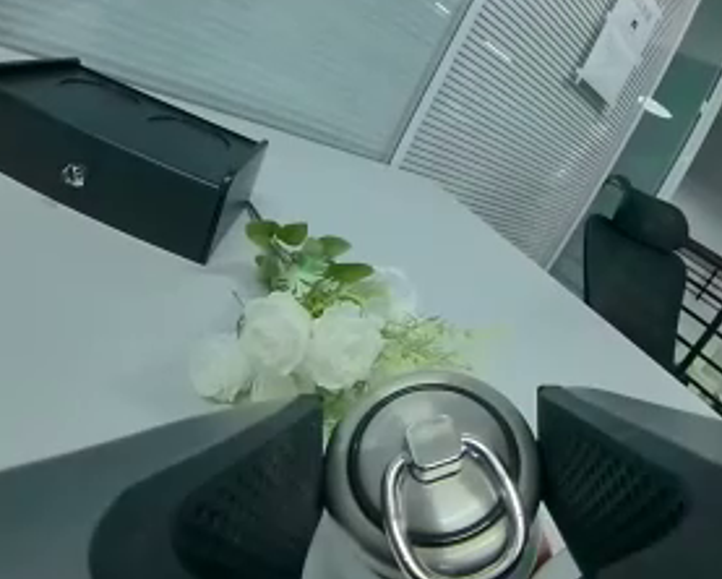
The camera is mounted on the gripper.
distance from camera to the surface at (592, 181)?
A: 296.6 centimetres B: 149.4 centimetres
B: 149.4 centimetres
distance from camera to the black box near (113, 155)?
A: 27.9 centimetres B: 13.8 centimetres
A: 27.9 centimetres
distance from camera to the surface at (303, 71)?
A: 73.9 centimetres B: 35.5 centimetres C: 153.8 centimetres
A: 73.9 centimetres
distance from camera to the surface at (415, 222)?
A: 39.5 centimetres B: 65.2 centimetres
B: 65.2 centimetres
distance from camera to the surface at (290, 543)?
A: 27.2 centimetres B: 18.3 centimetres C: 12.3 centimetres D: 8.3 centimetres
D: 8.3 centimetres
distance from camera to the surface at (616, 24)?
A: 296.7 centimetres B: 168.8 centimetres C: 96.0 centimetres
C: 96.0 centimetres
